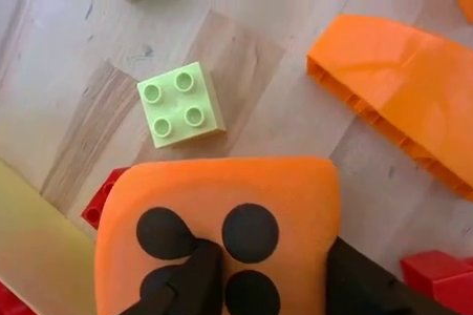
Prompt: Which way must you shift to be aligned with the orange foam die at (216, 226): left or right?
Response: Left

